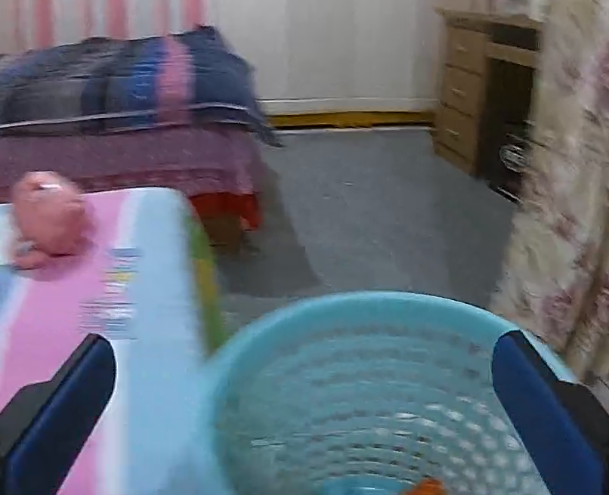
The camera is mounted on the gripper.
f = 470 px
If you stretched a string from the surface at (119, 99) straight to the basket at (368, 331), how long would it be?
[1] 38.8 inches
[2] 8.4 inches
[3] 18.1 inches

1

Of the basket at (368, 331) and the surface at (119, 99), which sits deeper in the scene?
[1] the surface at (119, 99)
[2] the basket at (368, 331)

1

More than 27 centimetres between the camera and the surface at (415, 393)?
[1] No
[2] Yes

2

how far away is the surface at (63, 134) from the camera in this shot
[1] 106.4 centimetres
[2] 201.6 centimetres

1

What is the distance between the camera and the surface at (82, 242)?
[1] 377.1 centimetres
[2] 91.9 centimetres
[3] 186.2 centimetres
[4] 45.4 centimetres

4

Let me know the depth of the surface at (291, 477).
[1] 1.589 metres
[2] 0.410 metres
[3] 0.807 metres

2

